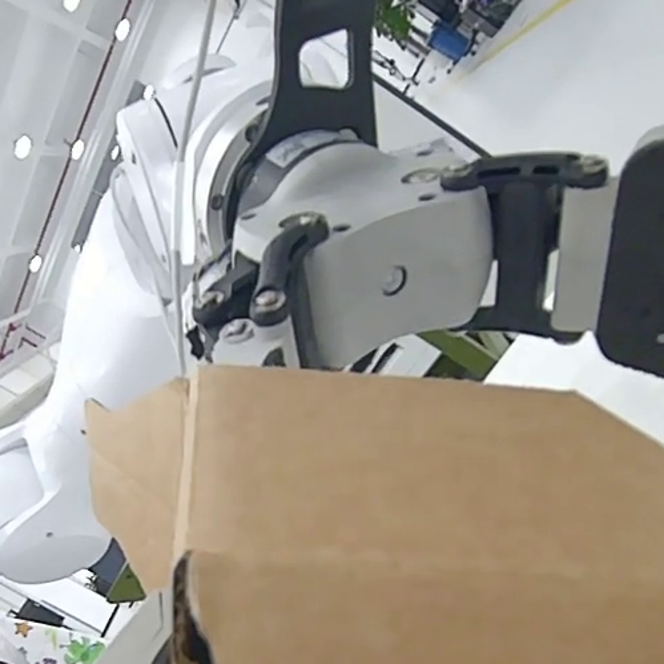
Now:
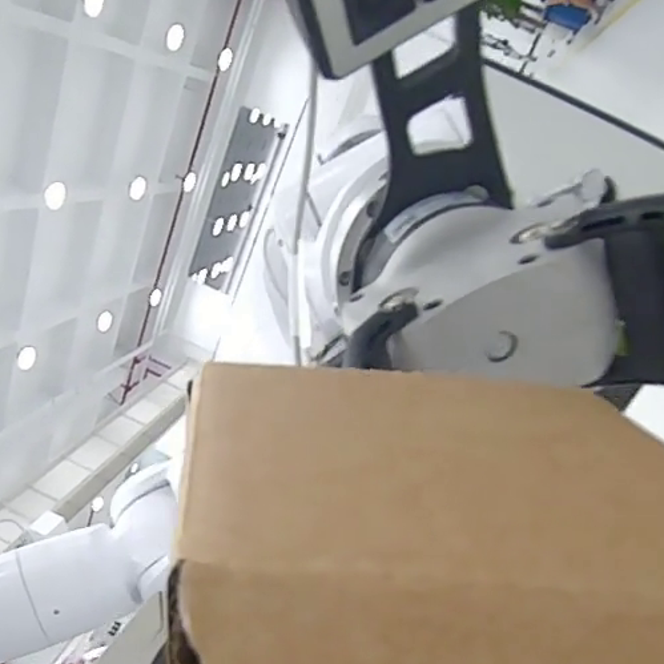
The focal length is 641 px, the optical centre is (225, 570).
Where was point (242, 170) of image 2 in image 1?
hidden
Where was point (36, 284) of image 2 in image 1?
out of view
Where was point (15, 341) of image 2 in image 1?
out of view
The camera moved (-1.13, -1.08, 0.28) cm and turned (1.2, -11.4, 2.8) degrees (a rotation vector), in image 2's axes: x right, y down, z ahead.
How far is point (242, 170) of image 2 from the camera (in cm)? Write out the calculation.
Same point in image 1: hidden, so can't triangulate
Estimated depth ≈ 555.6 cm
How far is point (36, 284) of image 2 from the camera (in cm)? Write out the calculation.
Same point in image 1: out of view, so can't triangulate
Estimated depth ≈ 526.9 cm
